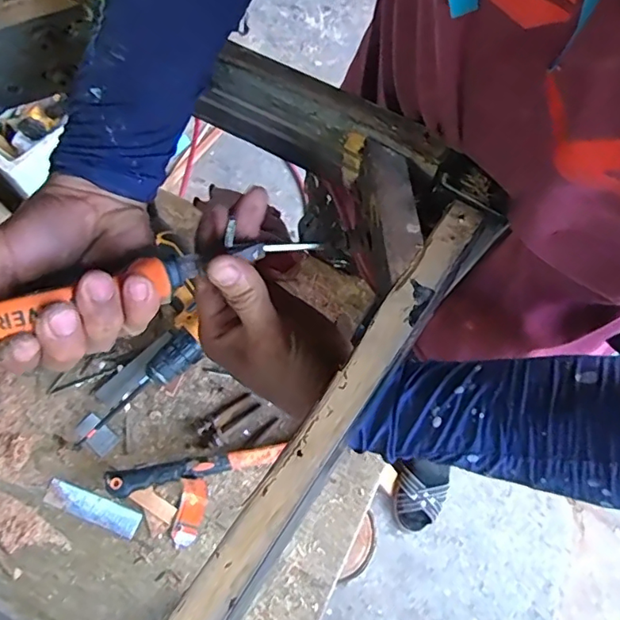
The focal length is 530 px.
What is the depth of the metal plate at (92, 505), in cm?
64.2
